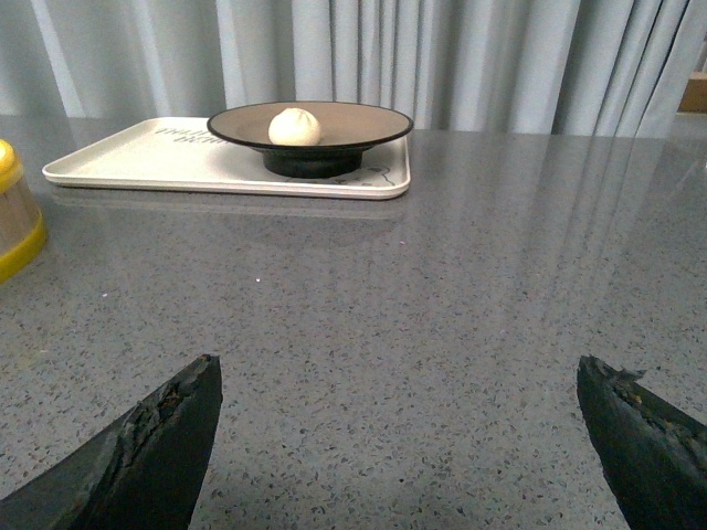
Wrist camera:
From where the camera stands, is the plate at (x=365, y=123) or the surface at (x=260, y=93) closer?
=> the plate at (x=365, y=123)
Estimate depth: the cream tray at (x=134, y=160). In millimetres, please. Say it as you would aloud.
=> five hundred eighteen millimetres
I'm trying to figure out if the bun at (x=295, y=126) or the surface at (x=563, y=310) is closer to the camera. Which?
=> the surface at (x=563, y=310)
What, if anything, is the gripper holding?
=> The gripper isn't holding anything.
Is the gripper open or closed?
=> Open
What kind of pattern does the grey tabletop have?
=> Fine dark speckles
